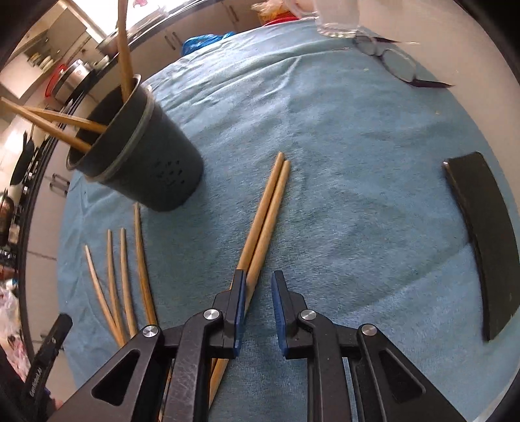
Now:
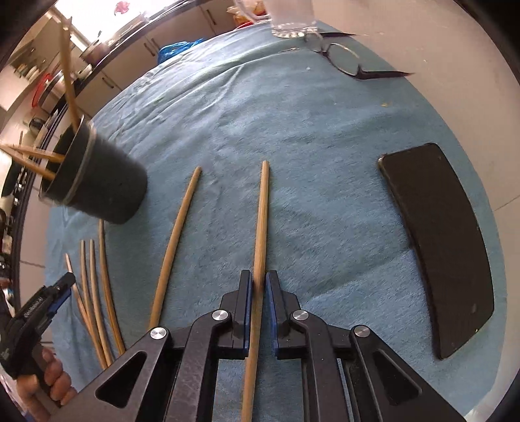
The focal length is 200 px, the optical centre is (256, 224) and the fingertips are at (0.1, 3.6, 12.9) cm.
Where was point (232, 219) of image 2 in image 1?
[321, 209]
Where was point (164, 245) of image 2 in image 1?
[232, 239]
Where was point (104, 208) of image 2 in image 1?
[149, 191]
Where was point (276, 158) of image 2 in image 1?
[356, 151]
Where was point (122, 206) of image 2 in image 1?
[172, 190]
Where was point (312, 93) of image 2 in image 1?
[374, 93]
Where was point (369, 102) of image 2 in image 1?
[424, 109]
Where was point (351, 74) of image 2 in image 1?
[406, 81]
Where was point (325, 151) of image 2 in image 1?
[398, 150]
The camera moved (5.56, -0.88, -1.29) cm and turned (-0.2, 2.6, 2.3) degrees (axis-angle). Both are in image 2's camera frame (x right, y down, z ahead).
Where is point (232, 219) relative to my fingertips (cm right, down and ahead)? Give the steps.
Same point in image 1: (321, 209)
Lens distortion: small
Without the rotation = (321, 209) rotated by (0.2, -2.6, -2.3) degrees = (310, 206)
Parallax in x = 310 - 232 = 78 px
Pixels from centre = 310 - 256 = 54 px
Depth = (focal length * move right - pixels from centre * move ahead) / parallax = (200 * 5.56 - 54 * (-1.29)) / 78 = (1112 - (-69.66)) / 78 = 1181.66 / 78 = 15.1 cm
Right of the camera = (x - centre x) * depth / focal length = (232 - 256) * 15.1 / 200 = -1.8 cm
Down from the camera = (y - centre y) * depth / focal length = (219 - 224) * 15.1 / 200 = -0.4 cm
Offset = (right, down, depth) - fingertips = (-1.8, -0.4, 15.1) - (0.1, 3.6, 12.9) = (-1.9, -4.0, 2.2) cm
Would the fingertips close on that exact spot? no
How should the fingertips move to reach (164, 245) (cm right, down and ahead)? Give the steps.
Same point in image 1: (232, 239)
Lens distortion: too large to triangulate
Depth by eye ≈ 16.0 cm
Right of the camera ≈ -8.0 cm
Down from the camera ≈ 1.9 cm
Offset = (right, down, depth) - fingertips = (-8.0, 1.9, 16.0) - (0.1, 3.6, 12.9) = (-8.1, -1.7, 3.1) cm
Would the fingertips close on that exact spot? no
